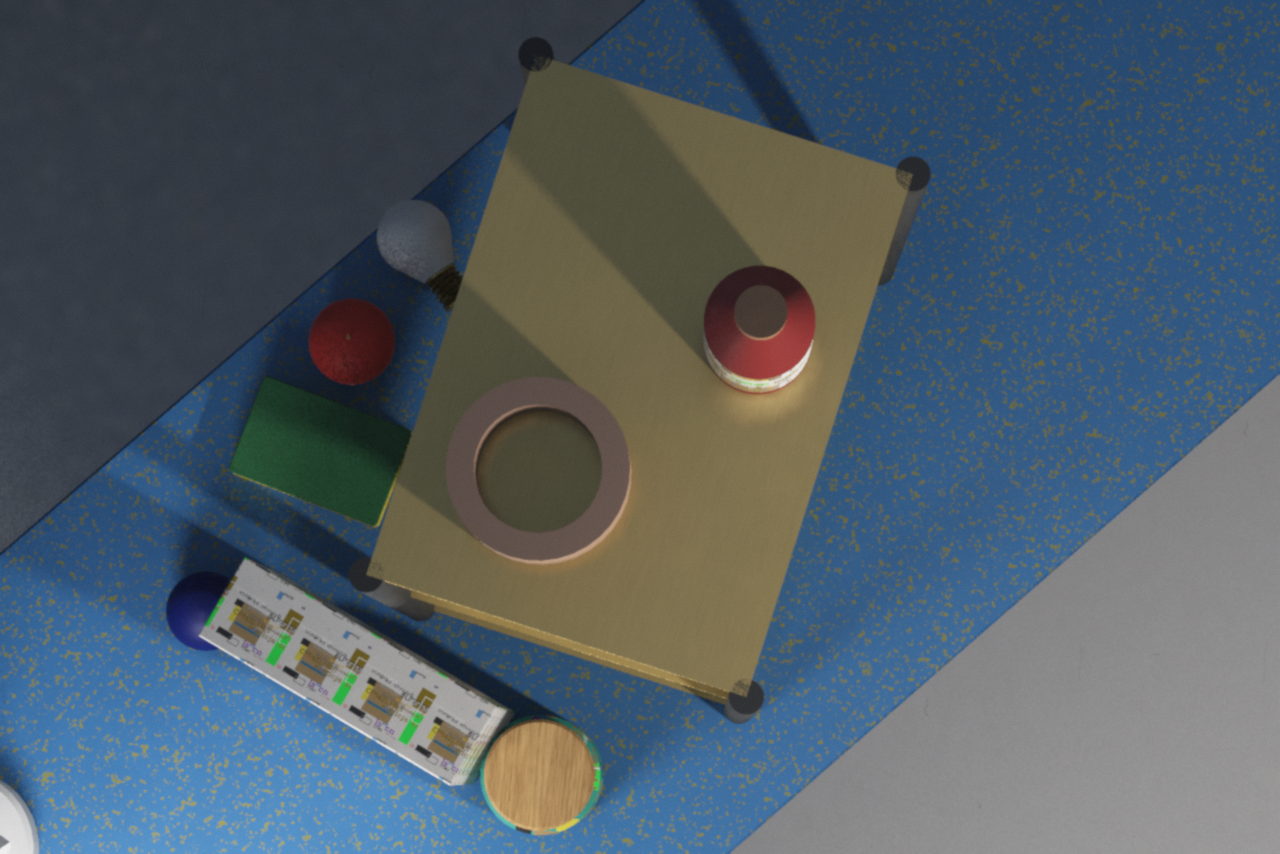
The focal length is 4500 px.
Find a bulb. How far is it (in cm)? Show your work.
Position in the image: (421, 247)
Opposite edges: (407, 274), (448, 225)
Apparent size = √((448 − 407)² + (274 − 225)²) = 64 px
Physical size ≈ 4.6 cm
Depth = focal length × physical size / apparent size = 4500 × 4.6 / 64 = 323.4 cm
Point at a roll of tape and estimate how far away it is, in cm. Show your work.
Position in the image: (506, 409)
Opposite edges: (538, 377), (538, 563)
Apparent size = 563 − 377 = 186 px
Physical size ≈ 11.0 cm
Depth = focal length × physical size / apparent size = 4500 × 11.0 / 186 = 266.1 cm
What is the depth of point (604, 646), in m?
2.698
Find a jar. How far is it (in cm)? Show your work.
Position in the image: (541, 775)
Opposite edges: (498, 732), (584, 817)
Apparent size = √((584 − 498)² + (817 − 732)²) = 121 px
Physical size ≈ 8.3 cm
Depth = focal length × physical size / apparent size = 4500 × 8.3 / 121 = 308.7 cm
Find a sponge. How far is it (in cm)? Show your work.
Position in the image: (321, 451)
Opposite edges: (302, 499), (339, 403)
Apparent size = √((339 − 302)² + (499 − 403)²) = 103 px
Physical size ≈ 7.3 cm
Depth = focal length × physical size / apparent size = 4500 × 7.3 / 103 = 318.9 cm
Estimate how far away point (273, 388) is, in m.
3.216
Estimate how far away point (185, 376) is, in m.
4.035
